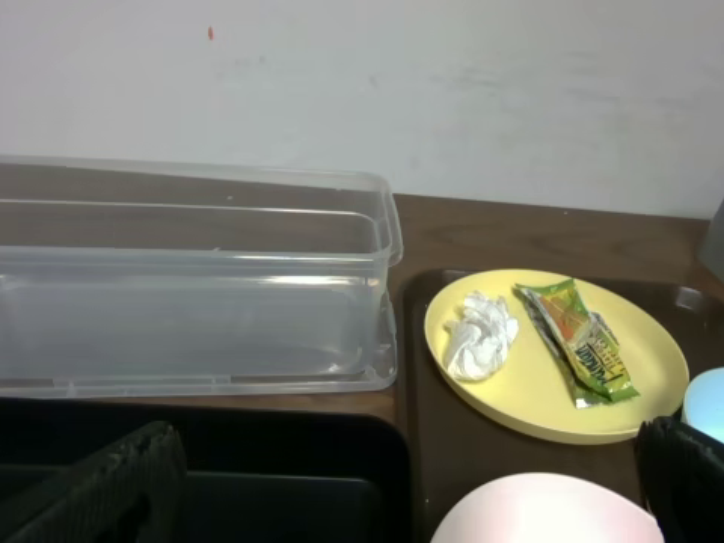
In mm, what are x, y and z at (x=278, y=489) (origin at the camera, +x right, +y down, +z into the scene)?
(-43, 115, 261)

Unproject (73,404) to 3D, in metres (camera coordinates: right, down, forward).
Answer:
(-0.144, 0.067, 0.258)

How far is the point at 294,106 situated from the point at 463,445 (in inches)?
16.27

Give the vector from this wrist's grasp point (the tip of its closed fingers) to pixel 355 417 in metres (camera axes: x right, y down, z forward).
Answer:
(-0.011, 0.041, 0.159)

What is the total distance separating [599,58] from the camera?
19.92 inches

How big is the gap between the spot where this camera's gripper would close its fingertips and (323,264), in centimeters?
19.0

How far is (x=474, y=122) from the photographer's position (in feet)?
1.803

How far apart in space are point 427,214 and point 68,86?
0.413 meters

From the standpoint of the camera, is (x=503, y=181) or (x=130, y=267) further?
(x=503, y=181)

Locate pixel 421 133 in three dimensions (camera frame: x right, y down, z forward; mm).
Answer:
(70, -158, 559)

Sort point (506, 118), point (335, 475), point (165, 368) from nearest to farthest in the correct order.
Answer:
point (335, 475), point (165, 368), point (506, 118)

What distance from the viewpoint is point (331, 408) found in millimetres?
311

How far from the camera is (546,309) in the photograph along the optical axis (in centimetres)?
37.4

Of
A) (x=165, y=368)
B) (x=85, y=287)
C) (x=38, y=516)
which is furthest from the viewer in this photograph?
(x=165, y=368)

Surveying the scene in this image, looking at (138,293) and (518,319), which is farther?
(518,319)

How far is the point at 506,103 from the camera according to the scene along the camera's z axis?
0.537 meters

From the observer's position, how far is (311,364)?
335 mm

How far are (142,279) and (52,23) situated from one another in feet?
1.287

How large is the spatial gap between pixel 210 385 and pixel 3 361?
0.133 meters

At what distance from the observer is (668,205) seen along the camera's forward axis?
1.921ft

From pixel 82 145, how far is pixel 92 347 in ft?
1.125

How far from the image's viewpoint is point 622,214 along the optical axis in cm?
59.0

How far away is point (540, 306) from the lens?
376 mm

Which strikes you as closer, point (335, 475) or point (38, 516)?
point (38, 516)

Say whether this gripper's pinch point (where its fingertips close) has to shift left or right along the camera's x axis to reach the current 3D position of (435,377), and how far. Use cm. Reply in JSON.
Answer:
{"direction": "right", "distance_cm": 4.3}

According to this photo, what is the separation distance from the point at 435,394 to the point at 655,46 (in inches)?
17.92

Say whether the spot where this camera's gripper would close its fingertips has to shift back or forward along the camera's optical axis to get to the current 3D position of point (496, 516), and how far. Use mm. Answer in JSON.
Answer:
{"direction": "forward", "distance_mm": 119}
